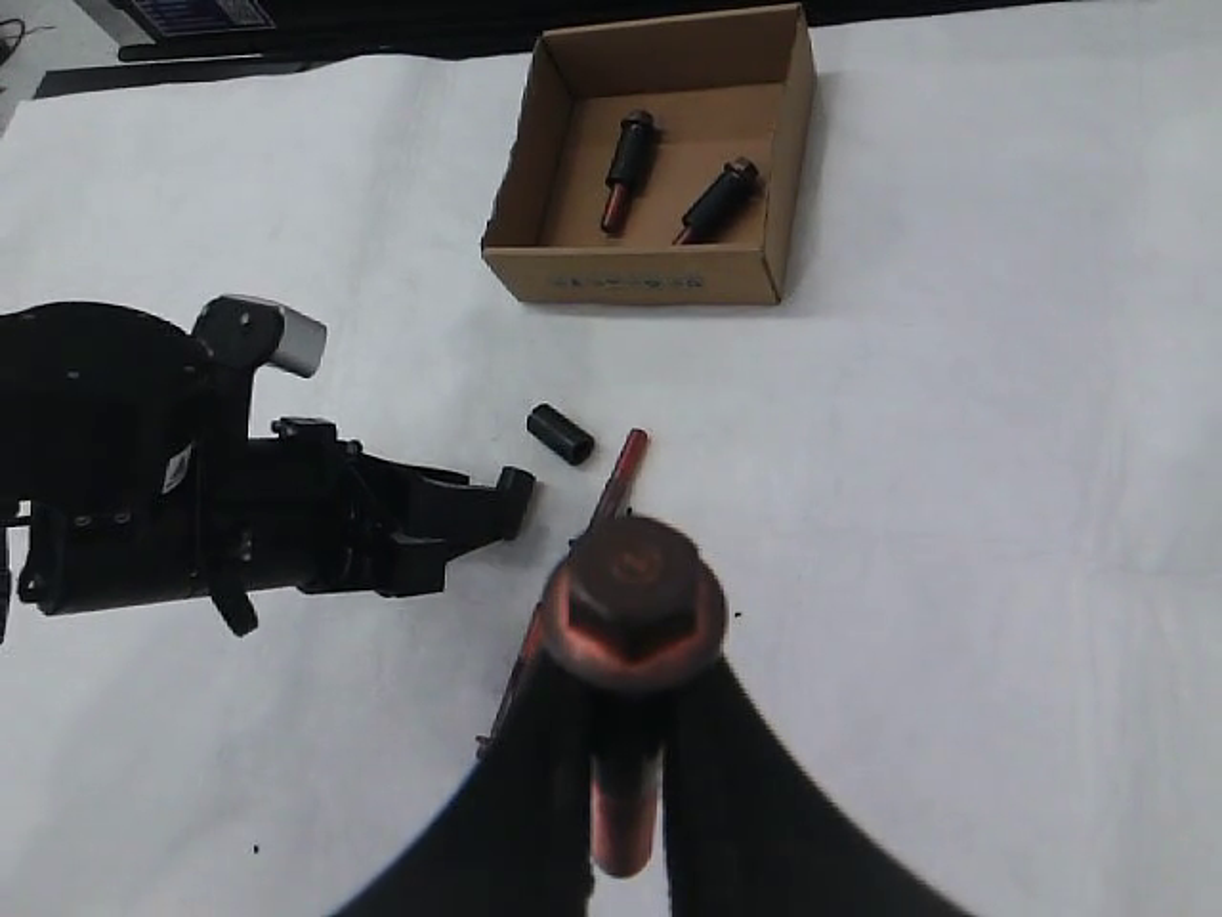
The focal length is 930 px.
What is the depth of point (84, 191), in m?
0.714
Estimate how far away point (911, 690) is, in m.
0.397
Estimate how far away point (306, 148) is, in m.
0.656
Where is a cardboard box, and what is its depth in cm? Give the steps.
Location: (722, 81)
Edge pixels: (512, 153), (802, 153)
Apparent span = 802 - 512 = 290 px
Actual span: about 16.1 cm
Depth = focal length * actual span / apparent span = 930 * 16.1 / 290 = 51.6 cm
